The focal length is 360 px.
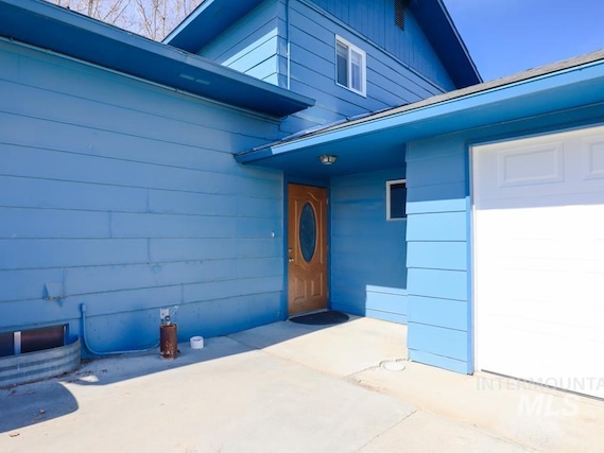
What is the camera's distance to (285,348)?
404 centimetres

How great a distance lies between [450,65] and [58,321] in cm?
1012

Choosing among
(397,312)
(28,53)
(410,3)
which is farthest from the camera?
(410,3)

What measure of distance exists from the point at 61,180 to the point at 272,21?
385 centimetres

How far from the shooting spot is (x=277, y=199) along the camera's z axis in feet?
17.4

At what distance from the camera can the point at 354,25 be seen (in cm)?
658

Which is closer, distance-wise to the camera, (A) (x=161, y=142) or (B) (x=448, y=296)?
(B) (x=448, y=296)

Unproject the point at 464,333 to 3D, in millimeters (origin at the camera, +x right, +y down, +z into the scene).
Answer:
(1463, 968, 3291)

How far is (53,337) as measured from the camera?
3311mm

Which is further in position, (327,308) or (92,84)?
(327,308)

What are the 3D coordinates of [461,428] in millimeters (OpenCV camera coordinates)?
(1039, 1319, 2383)

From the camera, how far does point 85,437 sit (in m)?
2.16

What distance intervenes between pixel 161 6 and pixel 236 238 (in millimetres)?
8333

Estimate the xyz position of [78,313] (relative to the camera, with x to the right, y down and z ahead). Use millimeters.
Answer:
(-2189, 850, 3430)

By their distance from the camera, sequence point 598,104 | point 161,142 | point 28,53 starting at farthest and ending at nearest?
1. point 161,142
2. point 28,53
3. point 598,104

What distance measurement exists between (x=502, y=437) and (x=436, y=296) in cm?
136

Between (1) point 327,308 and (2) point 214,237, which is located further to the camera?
(1) point 327,308

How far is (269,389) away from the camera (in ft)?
9.59

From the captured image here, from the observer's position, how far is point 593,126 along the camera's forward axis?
2745 millimetres

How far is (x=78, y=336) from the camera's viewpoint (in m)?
3.43

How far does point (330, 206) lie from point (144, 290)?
3.29 metres

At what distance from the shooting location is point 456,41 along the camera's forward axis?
8751 millimetres

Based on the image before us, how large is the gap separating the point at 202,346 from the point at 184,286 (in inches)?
28.4
